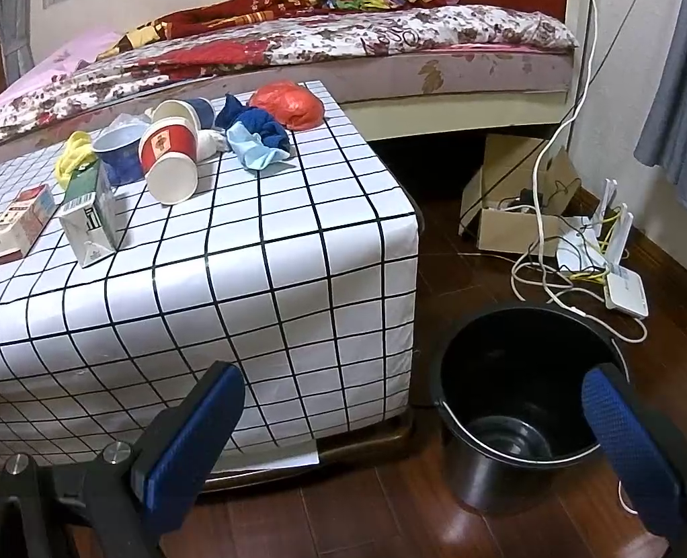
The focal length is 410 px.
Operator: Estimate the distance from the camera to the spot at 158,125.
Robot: 14.4 inches
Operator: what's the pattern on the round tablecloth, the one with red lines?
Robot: The lines are black, not red, and they form a grid on white.
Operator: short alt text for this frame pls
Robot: Open gripper facing a cluttered table in a bedroom
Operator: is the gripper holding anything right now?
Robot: No, the jaws are open with nothing between them being gripped.
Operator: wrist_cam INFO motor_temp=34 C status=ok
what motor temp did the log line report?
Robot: The log reported a motor temp of 34 C.
